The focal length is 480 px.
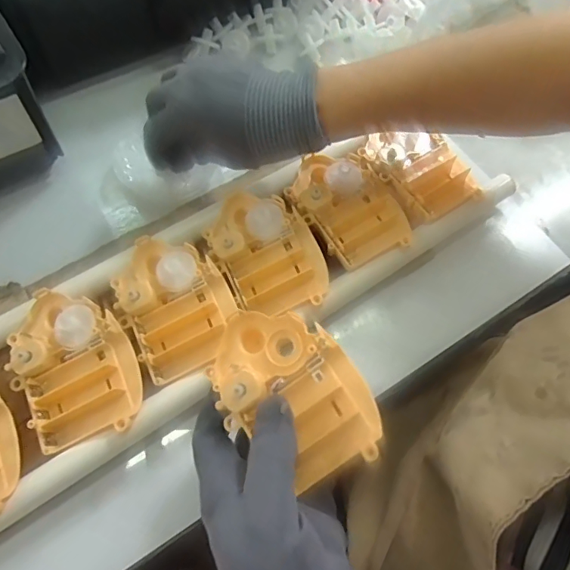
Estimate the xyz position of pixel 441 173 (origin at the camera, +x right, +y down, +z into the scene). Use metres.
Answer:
(0.128, -0.091, 0.398)

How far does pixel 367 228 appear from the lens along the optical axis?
1.211 ft

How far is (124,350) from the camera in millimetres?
314

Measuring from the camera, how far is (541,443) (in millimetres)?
204

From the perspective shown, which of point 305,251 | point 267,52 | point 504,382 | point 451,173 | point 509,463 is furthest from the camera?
point 267,52

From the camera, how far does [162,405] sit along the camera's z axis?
0.307 m

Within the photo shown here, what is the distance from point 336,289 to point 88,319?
0.170 metres

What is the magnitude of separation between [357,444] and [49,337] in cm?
21.0

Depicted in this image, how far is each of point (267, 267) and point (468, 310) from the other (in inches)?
6.96

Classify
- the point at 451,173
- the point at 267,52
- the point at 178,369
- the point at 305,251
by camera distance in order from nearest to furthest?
the point at 178,369 → the point at 305,251 → the point at 451,173 → the point at 267,52

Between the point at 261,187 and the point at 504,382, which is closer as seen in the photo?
the point at 504,382

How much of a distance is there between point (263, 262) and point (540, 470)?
0.730ft

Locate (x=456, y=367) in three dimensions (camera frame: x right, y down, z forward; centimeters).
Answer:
(14.8, 7.1, 42.0)

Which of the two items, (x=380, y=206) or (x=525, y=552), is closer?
(x=525, y=552)

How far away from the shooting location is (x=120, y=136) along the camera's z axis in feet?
1.399

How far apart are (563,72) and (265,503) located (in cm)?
29.2

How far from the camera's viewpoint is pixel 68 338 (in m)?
0.311

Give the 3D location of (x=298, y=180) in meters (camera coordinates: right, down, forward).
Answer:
(0.011, -0.083, 0.383)

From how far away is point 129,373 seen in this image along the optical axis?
1.020ft

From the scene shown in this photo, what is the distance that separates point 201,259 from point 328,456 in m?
0.157

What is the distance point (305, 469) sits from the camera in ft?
0.845

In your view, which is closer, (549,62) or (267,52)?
(549,62)

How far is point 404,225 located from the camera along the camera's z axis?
0.371 m
